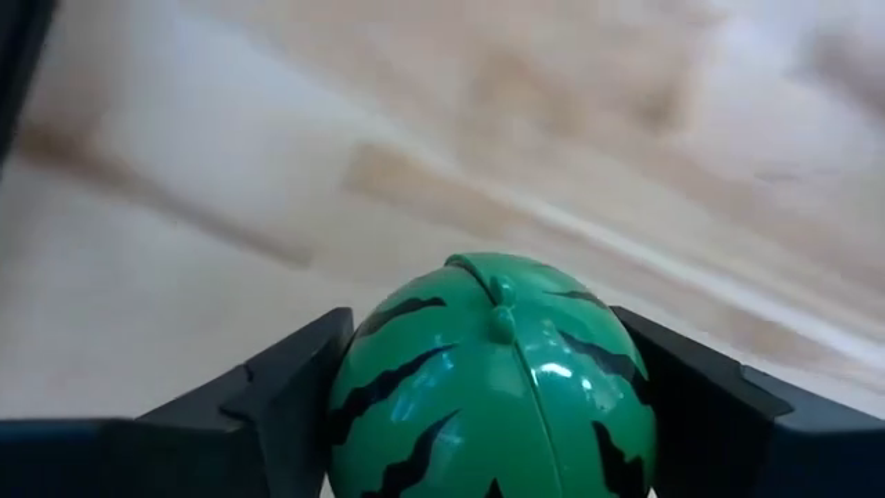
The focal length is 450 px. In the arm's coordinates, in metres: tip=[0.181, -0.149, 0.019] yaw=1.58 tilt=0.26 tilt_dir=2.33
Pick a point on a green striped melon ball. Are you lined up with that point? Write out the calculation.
Green striped melon ball: pixel (491, 381)
Spot straight below the gripper: (487, 332)
Gap right in the picture ~ -0.013 m
Gap up in the picture ~ 0.008 m, ignoring height (the point only appears below the landing spot because of the viewpoint)
Picture right, in the arm's axes = (cos(yaw), sin(yaw)) = (cos(1.58), sin(1.58)) = (-0.009, 1.000)
Picture up, in the arm's axes = (-sin(yaw), cos(yaw)) = (-1.000, -0.009)
Move = gap right * picture right + gap up * picture up = -0.013 * (-0.009, 1.000) + 0.008 * (-1.000, -0.009) = (-0.008, -0.013) m
Goal = tip + move = (0.181, -0.149) + (-0.008, -0.013) = (0.173, -0.162) m
Distance to move = sqrt((-0.008)**2 + (-0.013)**2) = 0.015 m
Lined up (within 0.02 m)? 0.015 < 0.02, so yes
